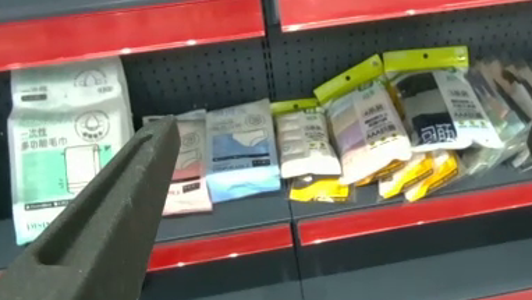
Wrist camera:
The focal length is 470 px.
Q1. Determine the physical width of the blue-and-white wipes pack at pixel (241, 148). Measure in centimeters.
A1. 11.0 cm

